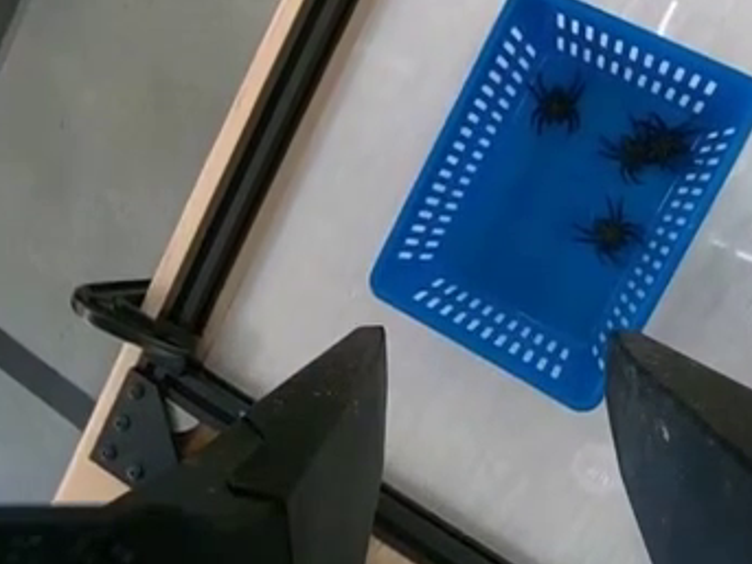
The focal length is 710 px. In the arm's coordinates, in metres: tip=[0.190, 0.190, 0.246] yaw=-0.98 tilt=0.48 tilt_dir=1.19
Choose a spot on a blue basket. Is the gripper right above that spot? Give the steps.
Blue basket: pixel (566, 192)
Spot straight below the gripper: (598, 294)
Error right in the picture ≈ -0.015 m
Error up in the picture ≈ 0.050 m
Picture right, in the arm's axes = (cos(yaw), sin(yaw)) = (cos(-0.98), sin(-0.98)) = (0.557, -0.830)
Picture up, in the arm's axes = (-sin(yaw), cos(yaw)) = (0.830, 0.557)
Move = error right × picture right + error up × picture up = -0.015 × (0.557, -0.830) + 0.050 × (0.830, 0.557) = (0.033, 0.040) m
Target = tip + move = (0.190, 0.190) + (0.033, 0.040) = (0.223, 0.230) m
Distance to move = √(0.033² + 0.040²) = 0.052 m
Lined up (within 0.02 m)? 0.052 ≥ 0.02, so no
